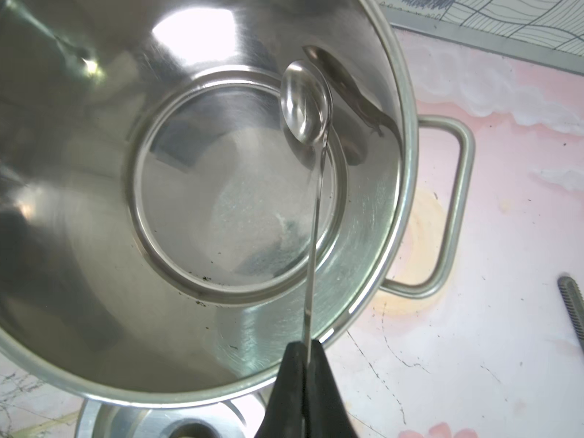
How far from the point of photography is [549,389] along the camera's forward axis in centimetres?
29.7

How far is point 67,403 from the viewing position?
29.5cm

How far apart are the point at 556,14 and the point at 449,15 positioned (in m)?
0.120

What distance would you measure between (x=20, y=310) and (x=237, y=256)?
174 millimetres

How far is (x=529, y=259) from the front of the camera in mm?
302

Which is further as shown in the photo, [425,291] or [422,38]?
[422,38]

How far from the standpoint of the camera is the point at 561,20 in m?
0.288

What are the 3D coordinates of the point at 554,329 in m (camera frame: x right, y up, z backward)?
(0.333, -0.130, -0.299)

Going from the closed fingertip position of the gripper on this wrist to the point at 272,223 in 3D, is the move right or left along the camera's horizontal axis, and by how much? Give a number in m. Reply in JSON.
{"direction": "left", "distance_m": 0.028}

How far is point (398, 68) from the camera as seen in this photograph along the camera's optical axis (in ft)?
0.444

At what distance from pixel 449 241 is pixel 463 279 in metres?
0.226

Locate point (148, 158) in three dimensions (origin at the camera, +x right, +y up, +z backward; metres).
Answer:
(-0.170, 0.067, -0.296)

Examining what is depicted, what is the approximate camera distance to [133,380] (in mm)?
141

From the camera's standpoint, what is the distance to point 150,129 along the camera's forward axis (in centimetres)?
29.3

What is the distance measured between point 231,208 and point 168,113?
0.422ft

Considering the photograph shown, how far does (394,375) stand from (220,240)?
0.260m

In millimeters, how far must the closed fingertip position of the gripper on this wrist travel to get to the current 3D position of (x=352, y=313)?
45

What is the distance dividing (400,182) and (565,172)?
34.4cm

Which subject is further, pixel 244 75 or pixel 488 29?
pixel 488 29

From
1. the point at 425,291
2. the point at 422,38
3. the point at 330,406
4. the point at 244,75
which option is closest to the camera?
the point at 330,406

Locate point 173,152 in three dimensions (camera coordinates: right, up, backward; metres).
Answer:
(-0.142, 0.075, -0.299)

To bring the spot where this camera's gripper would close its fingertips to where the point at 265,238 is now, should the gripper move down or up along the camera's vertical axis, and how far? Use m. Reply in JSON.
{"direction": "up", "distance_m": 0.028}

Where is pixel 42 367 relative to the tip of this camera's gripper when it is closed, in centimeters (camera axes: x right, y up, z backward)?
(-13.0, -2.1, -3.3)

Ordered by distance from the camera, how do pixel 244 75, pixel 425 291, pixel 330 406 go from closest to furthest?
1. pixel 330 406
2. pixel 425 291
3. pixel 244 75

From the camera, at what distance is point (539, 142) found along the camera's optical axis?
0.306 metres

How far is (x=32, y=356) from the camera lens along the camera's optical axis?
0.130 metres
